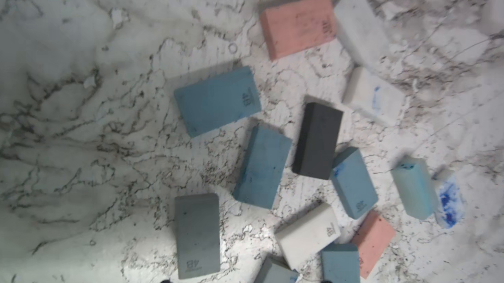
Q1. If the image were rotated 180 degrees in its own plane, which side of the white eraser near column 304, row 238 would the blue eraser near column 222, row 100 be on, right or left?
A1. Right

Q2. If the image were flipped so that up becomes down, which side of the blue eraser near column 222, row 100 would the white eraser near column 304, row 238 be on, left or right?
A2. Right

Q3. In a top-to-bottom list of what's in the photo, would the white eraser near column 304, row 238 be placed after the pink eraser near column 297, row 24?
A3. Yes

Q4. If you slide a sheet of paper down over the printed photo from its top edge, which of the white eraser near column 304, row 238 or the pink eraser near column 297, row 24 gets hidden first?
A4. The pink eraser

